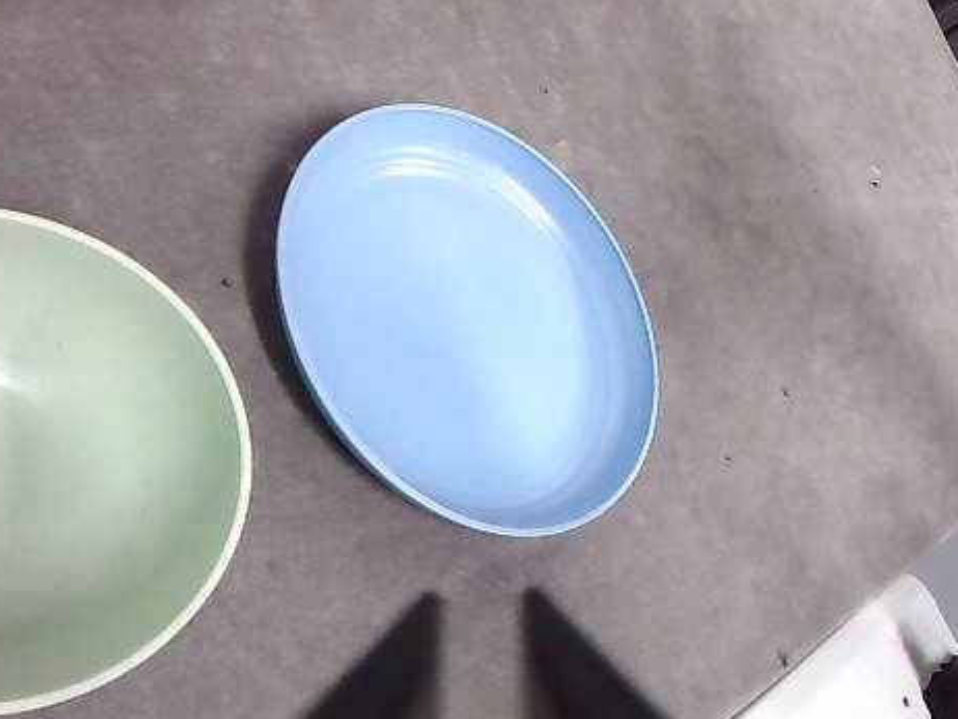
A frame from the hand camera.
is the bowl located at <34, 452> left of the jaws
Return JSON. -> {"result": true}
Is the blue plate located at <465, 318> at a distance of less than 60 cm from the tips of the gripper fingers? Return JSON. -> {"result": true}
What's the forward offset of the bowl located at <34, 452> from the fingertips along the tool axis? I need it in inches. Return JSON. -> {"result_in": 6.5}
